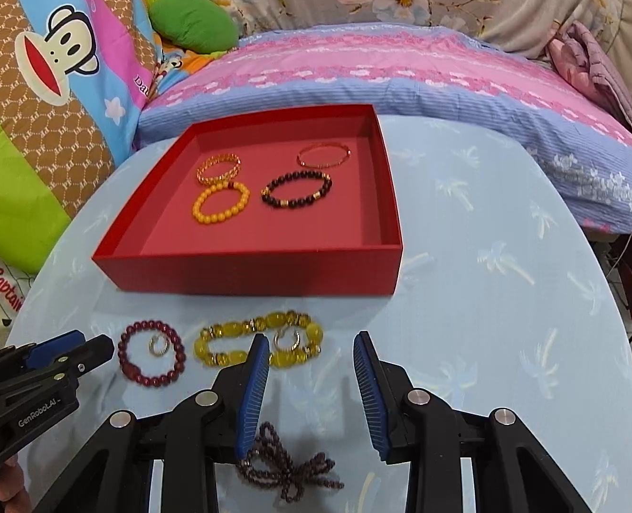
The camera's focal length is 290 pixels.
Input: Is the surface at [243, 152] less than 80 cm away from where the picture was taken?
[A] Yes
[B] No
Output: [A]
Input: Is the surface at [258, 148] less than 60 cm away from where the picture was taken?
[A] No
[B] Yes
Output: [B]
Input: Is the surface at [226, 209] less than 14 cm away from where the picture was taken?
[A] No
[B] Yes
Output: [A]
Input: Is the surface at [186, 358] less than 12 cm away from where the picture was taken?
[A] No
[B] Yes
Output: [A]
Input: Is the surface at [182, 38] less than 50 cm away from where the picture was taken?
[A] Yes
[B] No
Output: [B]
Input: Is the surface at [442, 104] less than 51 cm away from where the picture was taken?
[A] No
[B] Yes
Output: [B]
